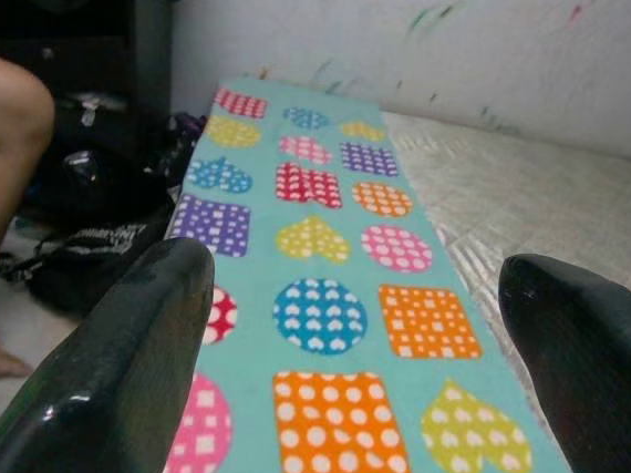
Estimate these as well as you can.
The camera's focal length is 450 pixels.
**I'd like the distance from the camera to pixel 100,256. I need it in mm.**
914

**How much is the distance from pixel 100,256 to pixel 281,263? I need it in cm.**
45.2

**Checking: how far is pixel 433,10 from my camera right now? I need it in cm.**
123.8

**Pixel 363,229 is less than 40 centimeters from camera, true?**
Nope.

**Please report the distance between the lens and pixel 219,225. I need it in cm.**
71.7

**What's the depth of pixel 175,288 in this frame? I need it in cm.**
7.8

